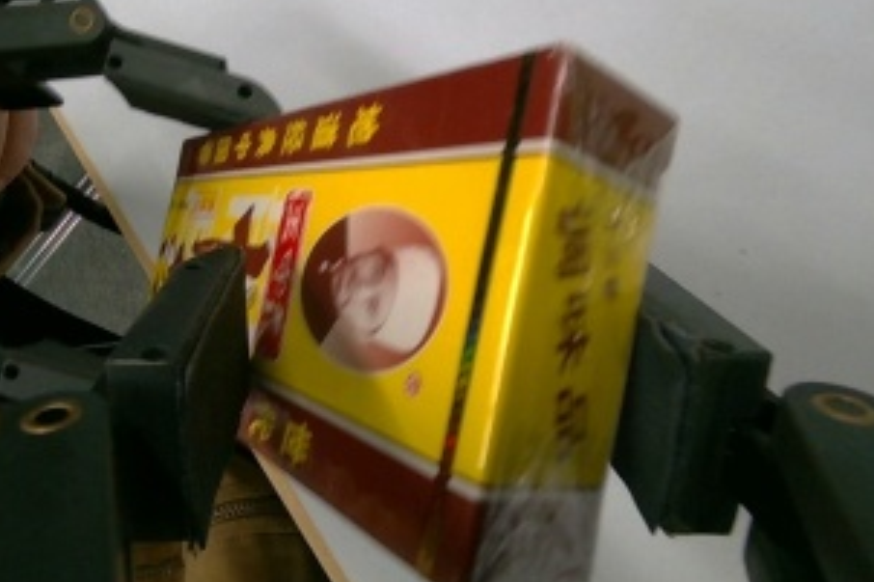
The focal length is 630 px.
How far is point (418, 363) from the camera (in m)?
0.078
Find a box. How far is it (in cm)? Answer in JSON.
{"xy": [435, 207], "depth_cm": 8.0}
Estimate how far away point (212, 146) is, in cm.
14.2
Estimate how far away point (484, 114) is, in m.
0.077
